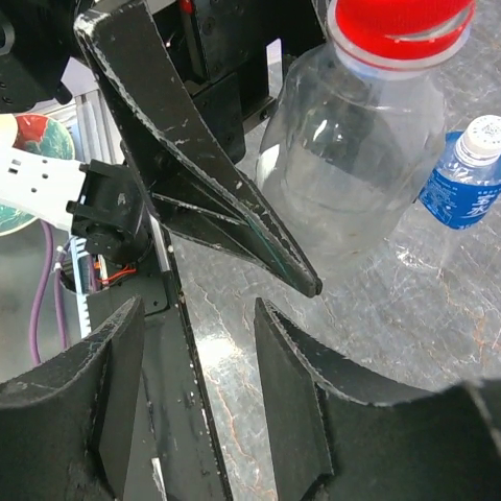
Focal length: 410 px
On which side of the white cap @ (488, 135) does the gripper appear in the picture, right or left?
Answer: left
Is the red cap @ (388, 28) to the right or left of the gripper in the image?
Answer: right
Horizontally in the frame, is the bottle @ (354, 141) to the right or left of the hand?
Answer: right
